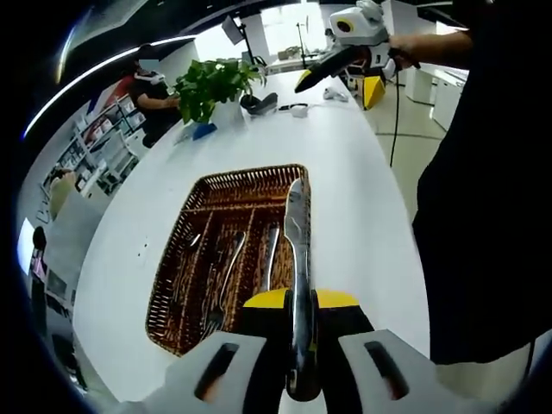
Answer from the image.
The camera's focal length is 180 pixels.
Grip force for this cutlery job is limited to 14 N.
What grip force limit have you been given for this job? My grip force limit for this job is 14 N.
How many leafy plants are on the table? One
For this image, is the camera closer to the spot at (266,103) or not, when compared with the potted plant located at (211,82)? No
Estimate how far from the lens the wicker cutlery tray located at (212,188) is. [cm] 39.6 cm
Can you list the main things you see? White table, wicker tray, cutlery, leafy plant, people, another gripper
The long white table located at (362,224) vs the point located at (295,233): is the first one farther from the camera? Yes
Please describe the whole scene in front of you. Your gripper is holding a shiny metal knife over a white table, next to a brown woven tray with cutlery in its compartments. Farther along the table is a leafy green plant, and a person at the right holds another white and yellow gripper. The room behind looks bright, with shelves and other people in the background.
